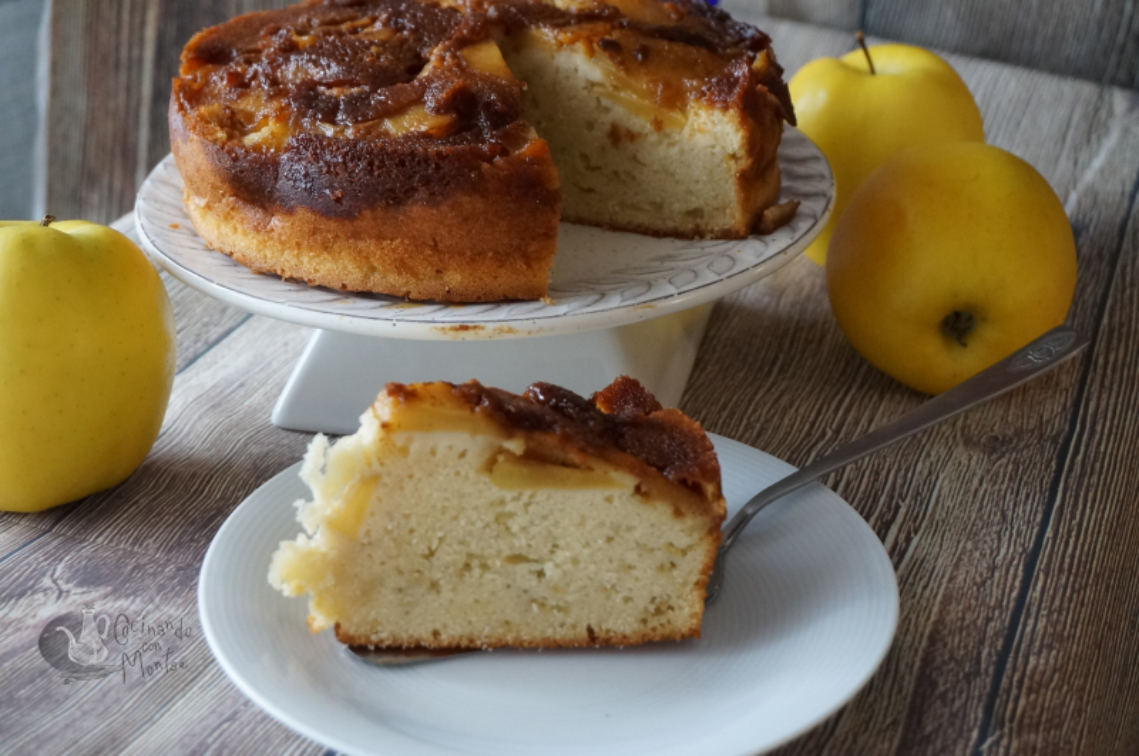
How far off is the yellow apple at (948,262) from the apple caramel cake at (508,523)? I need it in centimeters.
~18cm
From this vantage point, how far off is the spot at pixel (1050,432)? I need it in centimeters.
Roughly 54cm from the viewpoint.
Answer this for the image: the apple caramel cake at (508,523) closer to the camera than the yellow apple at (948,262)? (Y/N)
Y.
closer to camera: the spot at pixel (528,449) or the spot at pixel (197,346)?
The spot at pixel (528,449) is closer.
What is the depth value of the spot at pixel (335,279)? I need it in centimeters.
Its depth is about 51cm.
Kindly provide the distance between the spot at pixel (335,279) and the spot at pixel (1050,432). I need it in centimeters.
Approximately 23cm.
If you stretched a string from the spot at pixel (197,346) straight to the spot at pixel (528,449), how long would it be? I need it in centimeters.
approx 21cm
